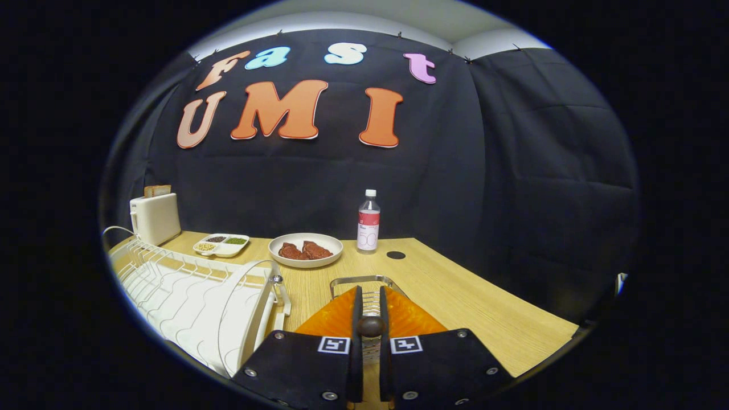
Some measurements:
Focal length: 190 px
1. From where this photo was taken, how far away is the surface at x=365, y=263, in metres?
~0.417 metres
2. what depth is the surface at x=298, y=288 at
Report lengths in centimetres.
~28.2 centimetres
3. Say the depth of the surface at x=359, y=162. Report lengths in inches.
~25.1 inches
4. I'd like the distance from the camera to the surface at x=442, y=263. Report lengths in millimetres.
~415 millimetres
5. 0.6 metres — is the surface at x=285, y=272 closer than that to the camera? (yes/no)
yes
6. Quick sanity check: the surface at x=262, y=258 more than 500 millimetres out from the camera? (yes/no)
no
